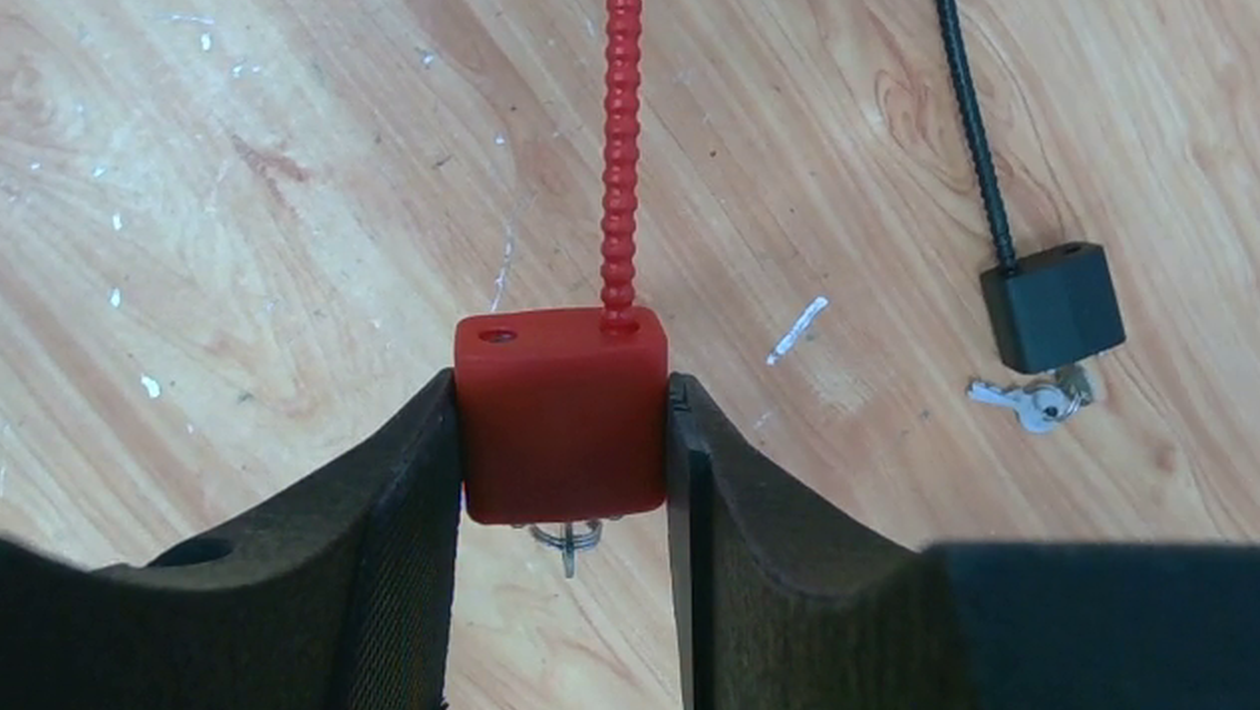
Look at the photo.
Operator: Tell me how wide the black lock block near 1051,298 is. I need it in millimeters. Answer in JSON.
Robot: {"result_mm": 34}
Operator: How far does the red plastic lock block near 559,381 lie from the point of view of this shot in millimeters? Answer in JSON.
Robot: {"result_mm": 129}
